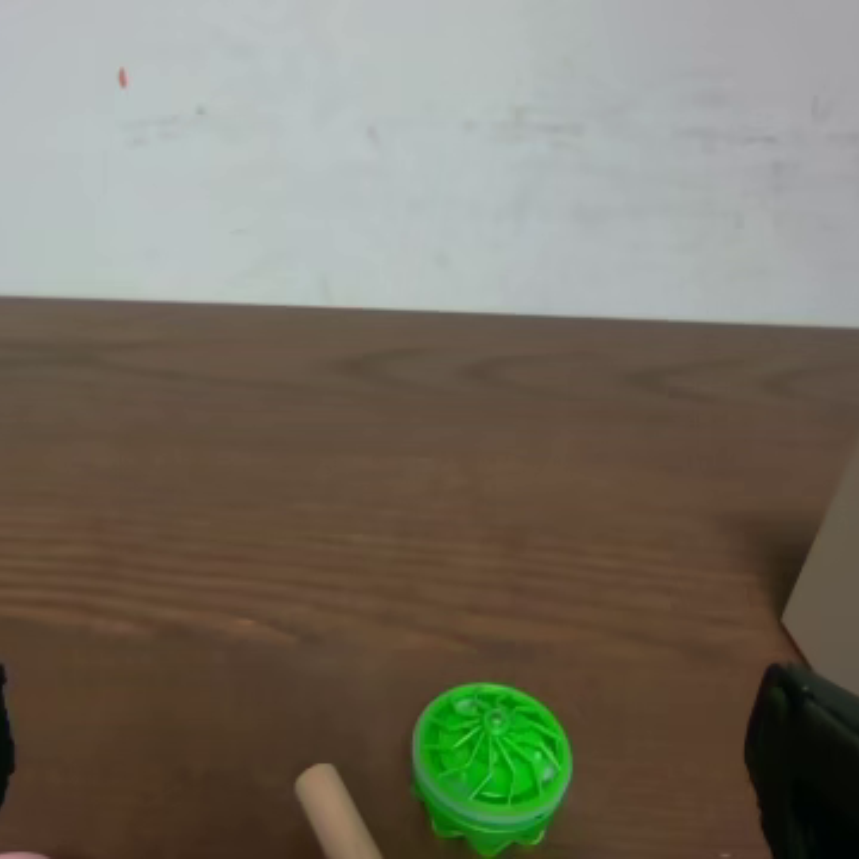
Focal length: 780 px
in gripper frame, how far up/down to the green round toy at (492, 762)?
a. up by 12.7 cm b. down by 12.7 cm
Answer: b
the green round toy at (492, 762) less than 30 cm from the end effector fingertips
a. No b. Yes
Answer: b
